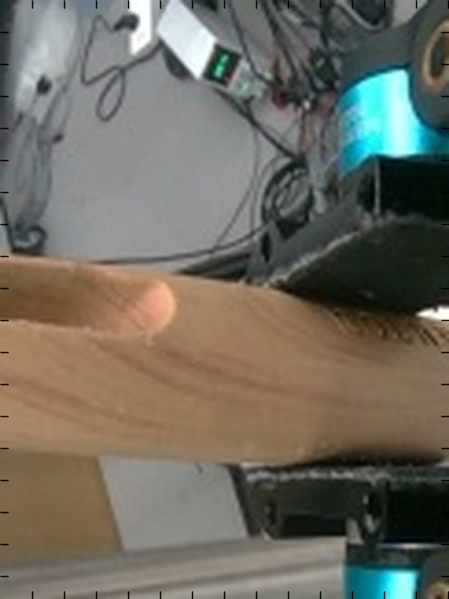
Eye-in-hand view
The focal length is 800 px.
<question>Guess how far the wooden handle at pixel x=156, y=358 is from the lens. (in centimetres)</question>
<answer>8.8 centimeters.</answer>
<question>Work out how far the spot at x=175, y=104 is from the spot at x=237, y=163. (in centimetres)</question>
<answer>It comes to 27.6 centimeters.</answer>
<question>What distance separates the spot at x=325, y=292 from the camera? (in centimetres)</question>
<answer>Somewhere near 11.0 centimeters.</answer>
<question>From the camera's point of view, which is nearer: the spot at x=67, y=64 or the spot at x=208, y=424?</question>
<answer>Looks like the spot at x=208, y=424.</answer>
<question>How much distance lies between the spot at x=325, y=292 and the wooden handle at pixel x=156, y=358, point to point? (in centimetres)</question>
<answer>It's about 3.2 centimeters.</answer>
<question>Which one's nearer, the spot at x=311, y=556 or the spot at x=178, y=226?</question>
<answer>the spot at x=311, y=556</answer>
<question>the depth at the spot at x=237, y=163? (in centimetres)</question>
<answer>Roughly 174.1 centimeters.</answer>
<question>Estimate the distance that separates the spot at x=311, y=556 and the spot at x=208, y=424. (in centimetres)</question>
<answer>Looks like 8.7 centimeters.</answer>
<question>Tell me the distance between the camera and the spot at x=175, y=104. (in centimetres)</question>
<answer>I'd estimate 192.8 centimeters.</answer>
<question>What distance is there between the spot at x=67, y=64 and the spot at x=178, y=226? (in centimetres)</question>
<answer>That's roughly 69.6 centimeters.</answer>
